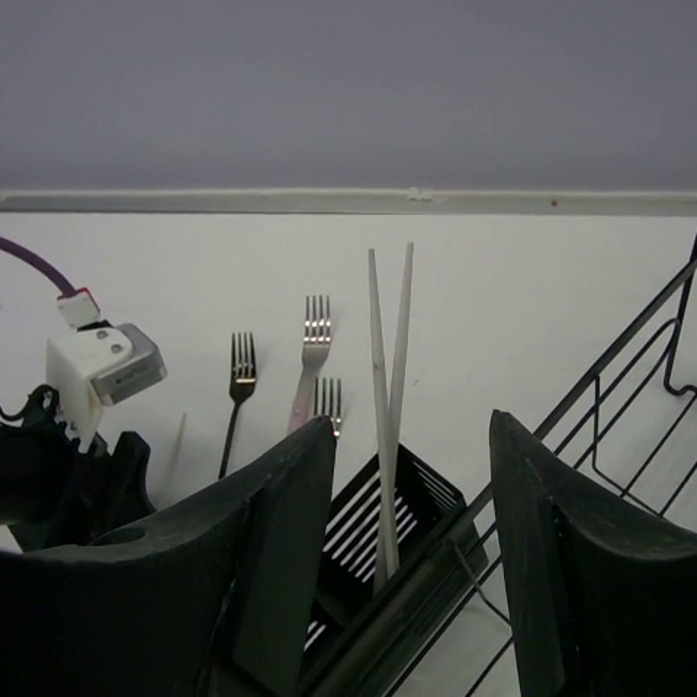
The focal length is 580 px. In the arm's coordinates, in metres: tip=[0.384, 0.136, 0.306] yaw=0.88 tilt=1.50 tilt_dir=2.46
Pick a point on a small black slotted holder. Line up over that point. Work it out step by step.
Small black slotted holder: at (365, 635)
Going straight down, the gripper lands at: (493, 629)
Gap right in the picture ≈ -0.044 m
Gap up in the picture ≈ -0.026 m
Picture right, in the arm's axes = (cos(yaw), sin(yaw)) = (cos(0.88), sin(0.88)) = (0.637, 0.771)
Picture up, in the arm's axes = (-sin(yaw), cos(yaw)) = (-0.771, 0.637)
Move = gap right × picture right + gap up × picture up = -0.044 × (0.637, 0.771) + (-0.026) × (-0.771, 0.637) = (-0.008, -0.050) m
New position = tip + move = (0.384, 0.136) + (-0.008, -0.050) = (0.376, 0.086) m
Distance to move = √((-0.008)² + (-0.050)²) = 0.051 m
Lined up to begin with (within 0.02 m)? 0.051 ≥ 0.02, so no
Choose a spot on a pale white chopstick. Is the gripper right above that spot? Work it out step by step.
Pale white chopstick: at (388, 555)
Going straight down, the gripper lands at: (493, 629)
Gap right in the picture ≈ -0.043 m
Gap up in the picture ≈ 0.015 m
Picture right, in the arm's axes = (cos(yaw), sin(yaw)) = (cos(0.88), sin(0.88)) = (0.637, 0.771)
Picture up, in the arm's axes = (-sin(yaw), cos(yaw)) = (-0.771, 0.637)
Move = gap right × picture right + gap up × picture up = -0.043 × (0.637, 0.771) + 0.015 × (-0.771, 0.637) = (-0.039, -0.024) m
New position = tip + move = (0.384, 0.136) + (-0.039, -0.024) = (0.345, 0.112) m
Distance to move = √((-0.039)² + (-0.024)²) = 0.046 m
Lined up (within 0.02 m)? 0.046 ≥ 0.02, so no
